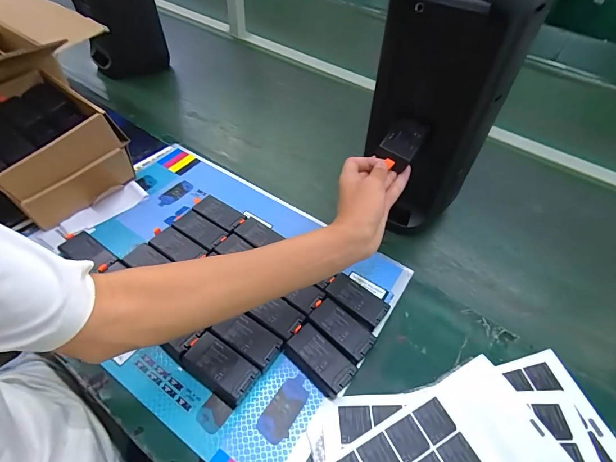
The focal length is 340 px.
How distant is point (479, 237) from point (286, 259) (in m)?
0.40

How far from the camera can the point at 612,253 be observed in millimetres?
637

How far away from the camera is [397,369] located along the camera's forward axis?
0.45 m

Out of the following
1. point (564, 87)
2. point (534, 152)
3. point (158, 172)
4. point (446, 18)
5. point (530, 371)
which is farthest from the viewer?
point (564, 87)

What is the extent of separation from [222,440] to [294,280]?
0.20 meters

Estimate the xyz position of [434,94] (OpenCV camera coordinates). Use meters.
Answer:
(0.163, -0.176, 0.446)

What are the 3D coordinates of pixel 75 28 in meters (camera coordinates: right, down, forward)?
(-0.442, -0.384, 0.655)

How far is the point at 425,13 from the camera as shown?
0.39 metres

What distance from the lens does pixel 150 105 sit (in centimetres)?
81.5

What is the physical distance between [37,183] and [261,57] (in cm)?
78.9

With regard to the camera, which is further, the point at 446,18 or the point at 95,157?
the point at 95,157

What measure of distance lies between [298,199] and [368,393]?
0.35 meters

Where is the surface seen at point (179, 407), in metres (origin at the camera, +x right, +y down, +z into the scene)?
(-0.151, 0.208, 0.406)

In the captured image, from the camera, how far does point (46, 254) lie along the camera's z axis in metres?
0.28

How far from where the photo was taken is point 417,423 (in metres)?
0.40

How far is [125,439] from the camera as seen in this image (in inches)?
18.51

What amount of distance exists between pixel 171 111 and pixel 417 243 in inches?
24.31

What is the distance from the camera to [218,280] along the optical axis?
34.2cm

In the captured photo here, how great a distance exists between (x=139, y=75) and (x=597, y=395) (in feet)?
3.55

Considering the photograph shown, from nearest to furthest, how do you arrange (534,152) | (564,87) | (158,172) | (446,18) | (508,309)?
(446,18), (508,309), (158,172), (534,152), (564,87)

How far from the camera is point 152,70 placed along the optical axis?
0.87 m

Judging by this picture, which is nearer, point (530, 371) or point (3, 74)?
point (530, 371)

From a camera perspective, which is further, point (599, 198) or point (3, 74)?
point (599, 198)
